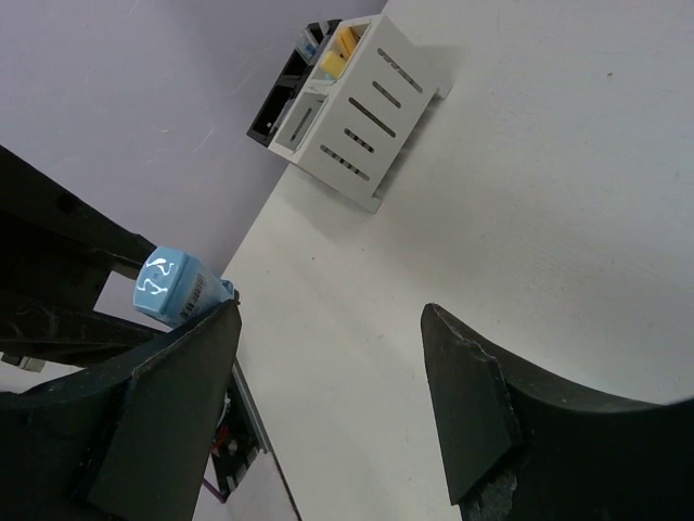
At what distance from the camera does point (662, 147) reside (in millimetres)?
321

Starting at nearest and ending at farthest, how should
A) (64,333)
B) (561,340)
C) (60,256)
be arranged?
(64,333)
(60,256)
(561,340)

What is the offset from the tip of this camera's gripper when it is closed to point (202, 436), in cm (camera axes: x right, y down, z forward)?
(-3.3, 2.9, -3.6)

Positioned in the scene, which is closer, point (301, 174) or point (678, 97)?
point (678, 97)

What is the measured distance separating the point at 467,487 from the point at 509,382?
32 millimetres

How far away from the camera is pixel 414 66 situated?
0.500m

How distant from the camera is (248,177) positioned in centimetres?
83.0

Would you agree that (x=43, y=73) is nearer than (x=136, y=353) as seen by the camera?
No

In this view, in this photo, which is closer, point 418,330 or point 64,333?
point 64,333

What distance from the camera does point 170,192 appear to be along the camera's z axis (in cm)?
77.8

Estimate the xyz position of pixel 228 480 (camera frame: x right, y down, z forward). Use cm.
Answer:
(-16.1, 28.8, 56.8)

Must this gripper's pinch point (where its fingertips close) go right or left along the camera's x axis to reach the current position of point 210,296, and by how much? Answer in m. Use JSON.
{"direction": "left", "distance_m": 0.042}

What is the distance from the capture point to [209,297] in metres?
0.148

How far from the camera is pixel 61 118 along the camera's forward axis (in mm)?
660

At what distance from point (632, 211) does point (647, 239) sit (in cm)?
2.7

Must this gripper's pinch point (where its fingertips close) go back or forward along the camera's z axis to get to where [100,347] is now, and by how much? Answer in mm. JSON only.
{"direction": "forward", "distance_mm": 44}

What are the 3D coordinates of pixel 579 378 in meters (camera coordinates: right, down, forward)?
(0.168, 0.080, 0.304)

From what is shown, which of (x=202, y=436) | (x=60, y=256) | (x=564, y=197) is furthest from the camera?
(x=564, y=197)

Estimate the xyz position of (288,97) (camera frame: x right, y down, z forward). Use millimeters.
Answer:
(-85, -248, 619)

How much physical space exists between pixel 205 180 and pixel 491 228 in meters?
0.575

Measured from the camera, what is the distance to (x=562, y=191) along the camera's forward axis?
1.210 feet

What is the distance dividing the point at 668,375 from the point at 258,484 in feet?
1.486

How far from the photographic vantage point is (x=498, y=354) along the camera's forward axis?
0.098 metres

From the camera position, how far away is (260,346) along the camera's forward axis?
644mm

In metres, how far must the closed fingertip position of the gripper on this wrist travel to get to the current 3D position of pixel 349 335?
0.361

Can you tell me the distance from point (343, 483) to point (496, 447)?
397mm

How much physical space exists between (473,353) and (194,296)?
0.091 meters
